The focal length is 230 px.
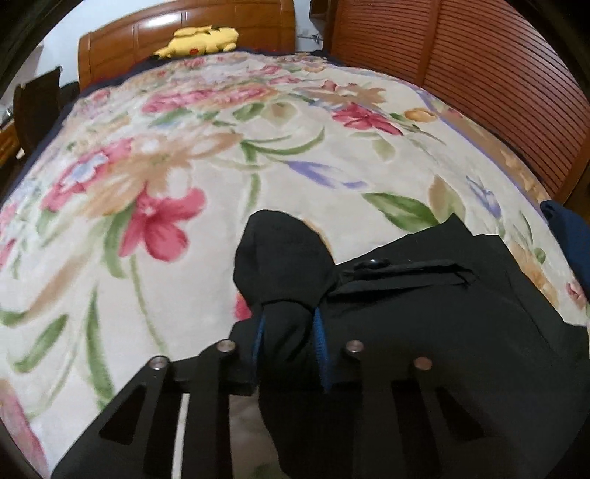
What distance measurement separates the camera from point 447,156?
1.051ft

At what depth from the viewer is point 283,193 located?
220mm

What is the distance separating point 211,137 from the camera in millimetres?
287

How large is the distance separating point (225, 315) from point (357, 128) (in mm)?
339

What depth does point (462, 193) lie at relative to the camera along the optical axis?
247 millimetres

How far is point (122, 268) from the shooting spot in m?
0.155

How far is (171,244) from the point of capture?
0.174 m

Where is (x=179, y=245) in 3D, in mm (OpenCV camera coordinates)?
(-96, 0, 174)

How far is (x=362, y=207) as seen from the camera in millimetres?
216

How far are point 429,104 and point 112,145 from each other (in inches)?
27.79

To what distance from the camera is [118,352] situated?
0.371ft

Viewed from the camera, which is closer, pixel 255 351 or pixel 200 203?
pixel 255 351

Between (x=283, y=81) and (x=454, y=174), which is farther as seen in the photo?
(x=283, y=81)

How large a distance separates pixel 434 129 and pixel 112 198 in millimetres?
582

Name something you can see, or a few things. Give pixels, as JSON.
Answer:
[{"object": "slatted wooden wardrobe", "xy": [479, 74]}]

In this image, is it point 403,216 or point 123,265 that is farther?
point 403,216

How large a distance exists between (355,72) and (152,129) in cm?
63.8

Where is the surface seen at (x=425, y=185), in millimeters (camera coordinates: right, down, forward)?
(170, -77, 248)
